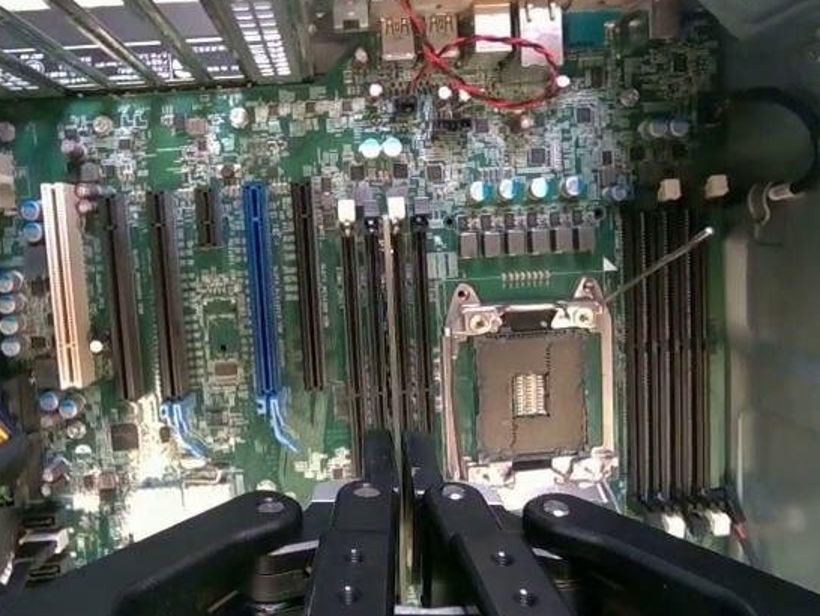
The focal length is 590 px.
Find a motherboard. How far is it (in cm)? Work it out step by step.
Pixel: (253, 277)
Edge pixels: (2, 320), (719, 250)
Size in the image = sqrt((719 - 2)^2 + (320 - 250)^2) = 720 px
Real size ≈ 31.7 cm
Depth = focal length * real size / size in the image = 590 * 31.7 / 720 = 26.0 cm
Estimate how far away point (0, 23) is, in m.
0.173
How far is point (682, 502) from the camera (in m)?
0.266
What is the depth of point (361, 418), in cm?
26.4
